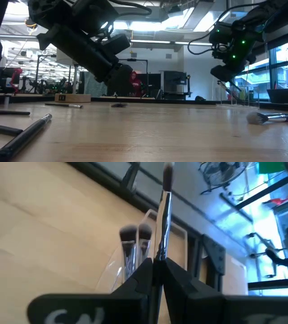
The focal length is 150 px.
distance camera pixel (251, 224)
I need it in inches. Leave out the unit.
97

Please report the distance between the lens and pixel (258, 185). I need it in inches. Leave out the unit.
118

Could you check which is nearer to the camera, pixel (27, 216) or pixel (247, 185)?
pixel (27, 216)

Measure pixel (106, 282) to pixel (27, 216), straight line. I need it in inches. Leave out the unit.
5

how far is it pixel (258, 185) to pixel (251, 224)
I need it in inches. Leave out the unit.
46

